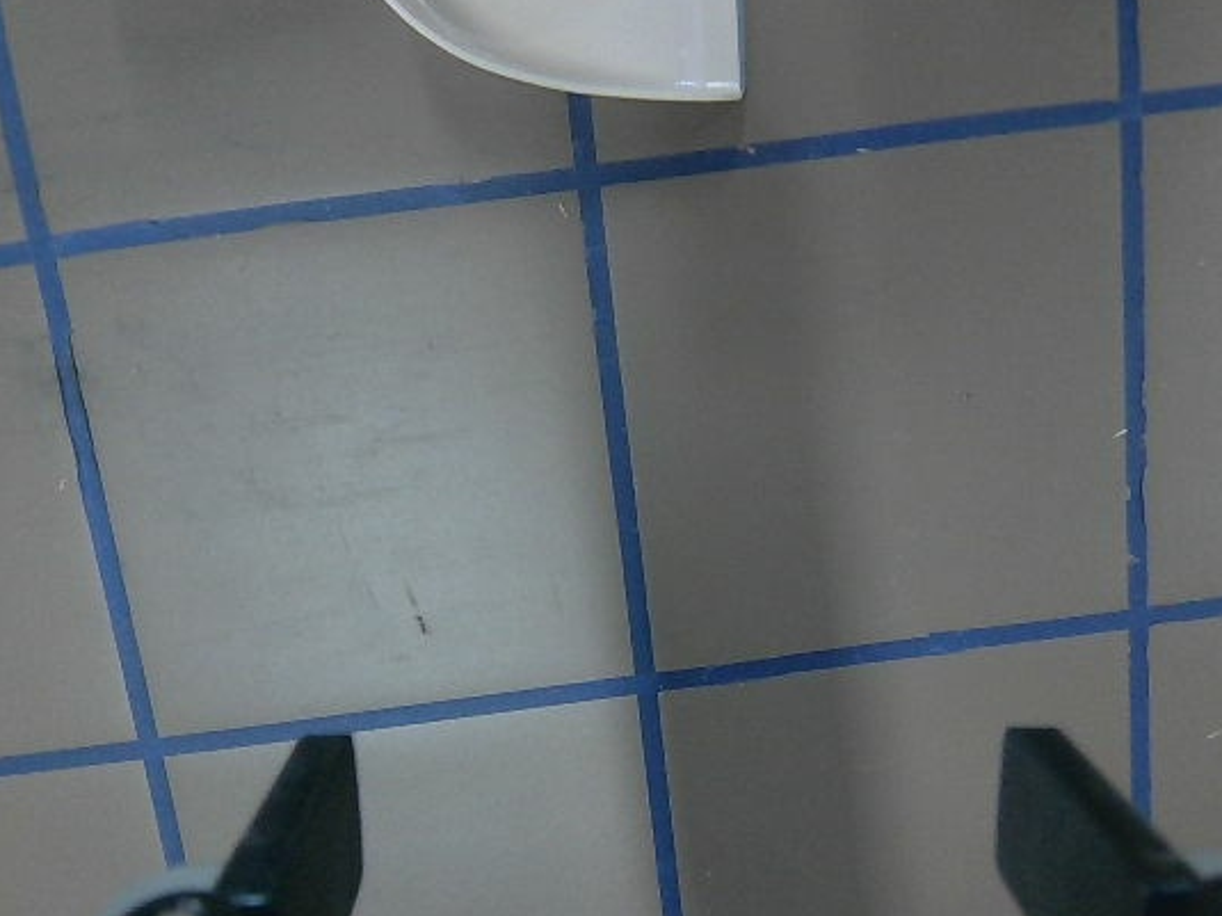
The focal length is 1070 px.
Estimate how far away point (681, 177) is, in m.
0.463
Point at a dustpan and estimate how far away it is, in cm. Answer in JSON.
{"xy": [563, 5], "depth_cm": 44.3}
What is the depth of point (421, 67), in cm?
45.0
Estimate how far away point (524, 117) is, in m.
0.455
